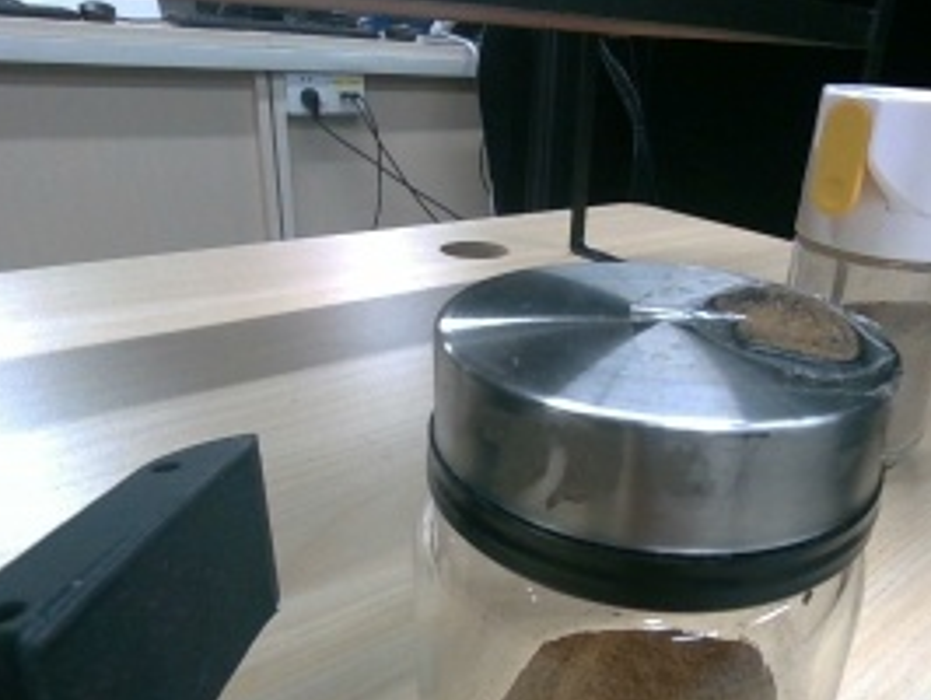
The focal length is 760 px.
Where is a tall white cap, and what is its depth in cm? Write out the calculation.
Position in the image: (911, 145)
Endpoints: (888, 258), (921, 94)
Apparent size = sqrt((921 - 888)^2 + (258 - 94)^2) = 167 px
True size: about 5.6 cm
Depth = focal length * true size / apparent size = 760 * 5.6 / 167 = 25.5 cm
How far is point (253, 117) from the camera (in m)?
1.594
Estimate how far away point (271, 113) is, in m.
1.612
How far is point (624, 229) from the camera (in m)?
0.677
